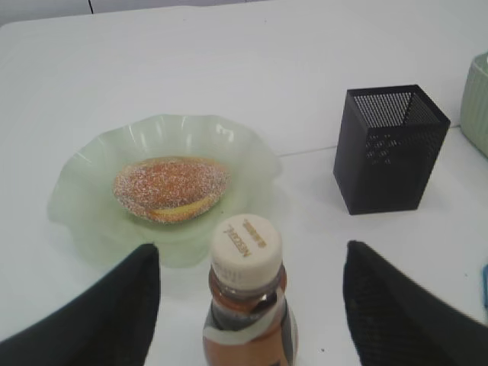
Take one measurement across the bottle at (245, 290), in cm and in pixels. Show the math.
Actual span ≈ 3.5 cm
Edges: (210, 290), (284, 290)
Span in the image = 284 - 210 = 74 px
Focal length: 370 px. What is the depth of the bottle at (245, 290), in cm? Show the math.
Depth = focal length * actual span / span in the image = 370 * 3.5 / 74 = 17.5 cm
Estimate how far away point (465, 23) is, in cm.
75.4
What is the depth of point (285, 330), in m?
0.20
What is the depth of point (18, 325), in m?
0.31
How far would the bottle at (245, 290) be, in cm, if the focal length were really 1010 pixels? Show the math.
Depth = focal length * actual span / span in the image = 1010 * 3.5 / 74 = 47.8 cm
